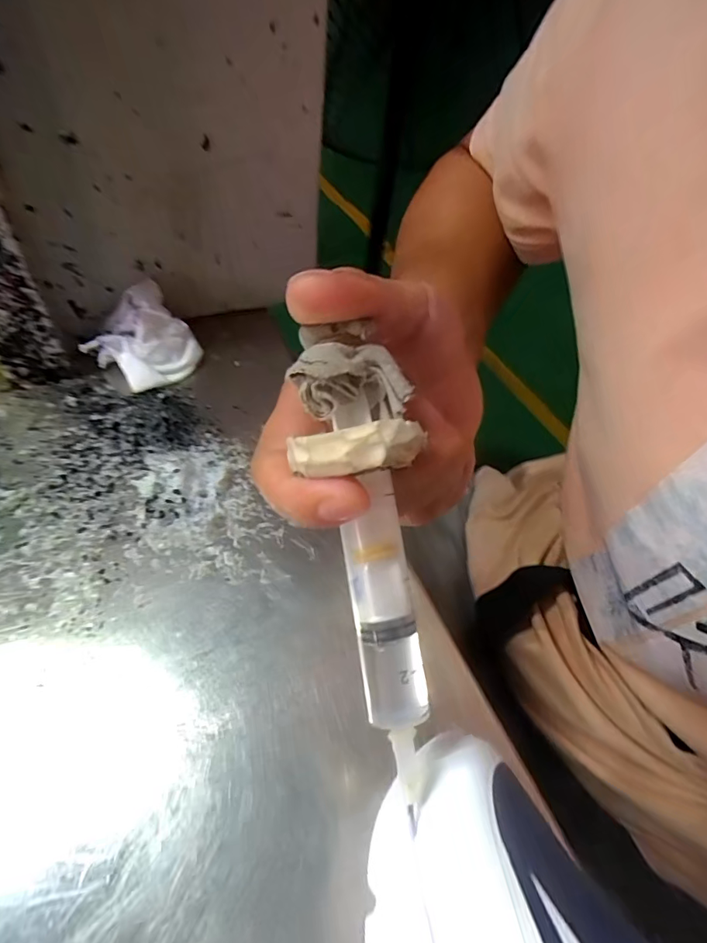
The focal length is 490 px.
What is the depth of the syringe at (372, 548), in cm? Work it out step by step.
Endpoints: (391, 355), (411, 829)
Actual span ≈ 12.8 cm
Apparent span = √((411 - 391)² + (829 - 355)²) = 474 px
Distance from the camera = focal length × actual span / apparent span = 490 × 12.8 / 474 = 13.2 cm
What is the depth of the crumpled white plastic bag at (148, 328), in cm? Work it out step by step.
Endpoints: (112, 311), (189, 375)
Actual span ≈ 7.0 cm
Apparent span = √((189 - 112)² + (375 - 311)²) = 100 px
Distance from the camera = focal length × actual span / apparent span = 490 × 7.0 / 100 = 34.3 cm
